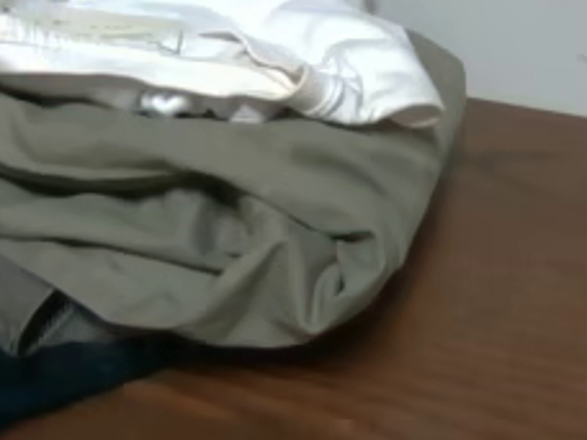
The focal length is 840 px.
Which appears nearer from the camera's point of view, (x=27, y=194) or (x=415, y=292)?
(x=27, y=194)

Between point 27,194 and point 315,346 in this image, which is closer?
point 27,194

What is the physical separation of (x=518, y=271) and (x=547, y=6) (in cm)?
23.1

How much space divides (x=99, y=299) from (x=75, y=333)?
3.7 centimetres

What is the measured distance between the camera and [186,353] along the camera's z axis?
1.194 feet

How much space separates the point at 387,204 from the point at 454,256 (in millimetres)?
102

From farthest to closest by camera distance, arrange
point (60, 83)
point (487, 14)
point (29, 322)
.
point (487, 14) > point (60, 83) > point (29, 322)

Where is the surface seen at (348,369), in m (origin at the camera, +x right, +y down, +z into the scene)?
(0.025, 0.063, 0.357)

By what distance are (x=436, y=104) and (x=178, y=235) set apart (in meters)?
0.131

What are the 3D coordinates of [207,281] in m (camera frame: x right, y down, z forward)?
(-0.027, 0.021, 0.294)

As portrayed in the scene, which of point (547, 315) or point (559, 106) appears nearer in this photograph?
point (547, 315)

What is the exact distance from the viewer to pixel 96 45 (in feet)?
1.178

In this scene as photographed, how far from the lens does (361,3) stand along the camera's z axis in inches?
18.14

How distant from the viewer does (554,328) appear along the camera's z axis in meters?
0.382

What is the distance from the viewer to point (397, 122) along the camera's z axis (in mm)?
377

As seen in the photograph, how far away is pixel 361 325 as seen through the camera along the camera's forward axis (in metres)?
0.382

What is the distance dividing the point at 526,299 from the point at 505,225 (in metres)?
0.069

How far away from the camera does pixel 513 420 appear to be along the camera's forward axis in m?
0.331

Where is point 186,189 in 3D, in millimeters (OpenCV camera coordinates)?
(-38, -11, 325)

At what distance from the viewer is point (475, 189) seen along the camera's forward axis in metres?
0.493

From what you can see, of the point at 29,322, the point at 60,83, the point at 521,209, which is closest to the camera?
the point at 29,322

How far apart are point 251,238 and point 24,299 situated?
8.3 centimetres

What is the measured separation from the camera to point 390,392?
1.135ft
